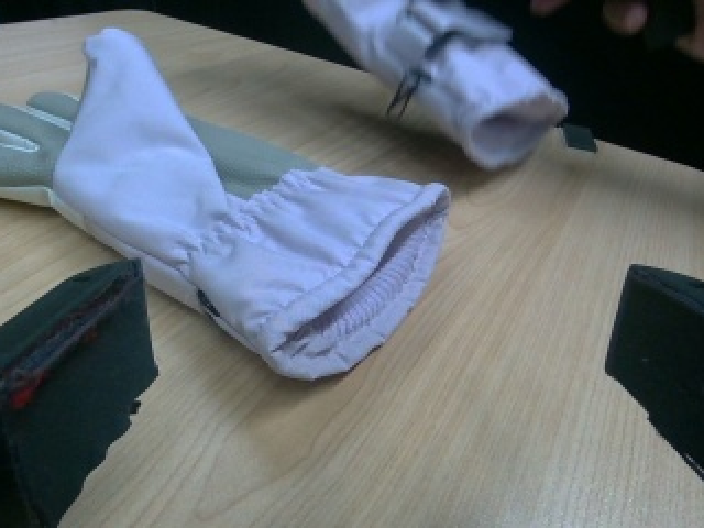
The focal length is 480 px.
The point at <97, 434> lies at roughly 7.2 cm from the camera.
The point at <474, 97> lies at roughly 24.9 cm from the camera.
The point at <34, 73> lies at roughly 35.0 cm from the camera.
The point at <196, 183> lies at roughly 18.4 cm from the camera.
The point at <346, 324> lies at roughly 15.9 cm from the camera.
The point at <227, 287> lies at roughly 14.7 cm from the camera.
